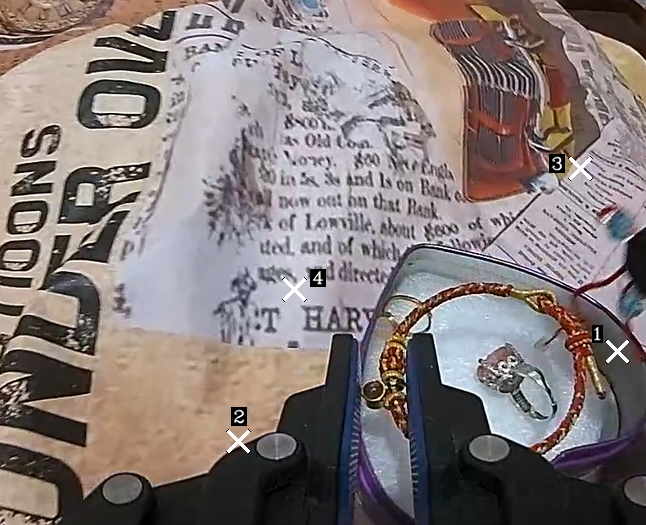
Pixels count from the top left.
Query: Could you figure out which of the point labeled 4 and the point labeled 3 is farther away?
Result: Measured from the camera, the farther of the point labeled 4 and the point labeled 3 is the point labeled 3.
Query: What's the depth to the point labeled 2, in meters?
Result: The z-distance from the camera to the point labeled 2 is 0.16 m.
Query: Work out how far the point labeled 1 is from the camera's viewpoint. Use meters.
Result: The distance from the camera to the point labeled 1 is 0.15 m.
